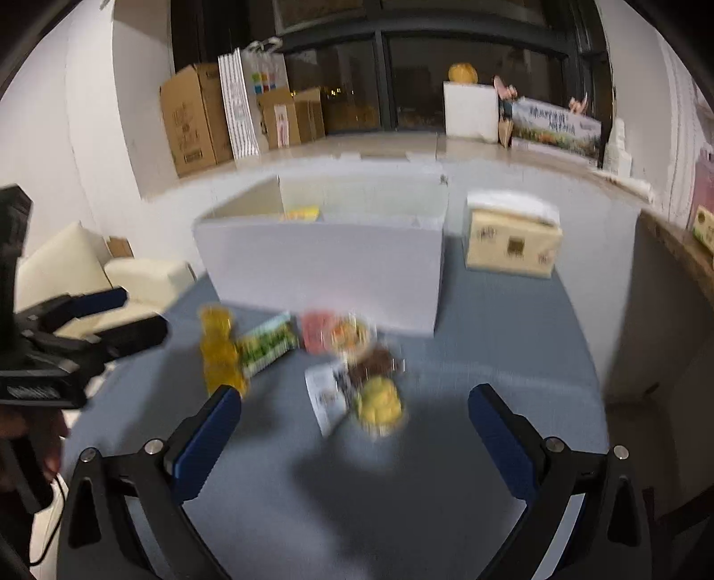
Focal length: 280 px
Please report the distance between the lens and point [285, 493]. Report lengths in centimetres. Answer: It's about 15.9cm away.
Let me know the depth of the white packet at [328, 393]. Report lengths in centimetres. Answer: The depth is 22.2cm.
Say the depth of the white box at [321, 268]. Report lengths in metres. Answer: I'd estimate 0.248m.
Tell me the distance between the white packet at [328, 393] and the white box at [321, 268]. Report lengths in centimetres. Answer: Around 11.1cm.
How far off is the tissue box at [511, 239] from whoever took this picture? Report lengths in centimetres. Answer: 29.7cm or so.
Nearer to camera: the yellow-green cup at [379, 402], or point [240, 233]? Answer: It looks like the yellow-green cup at [379, 402] is nearer.
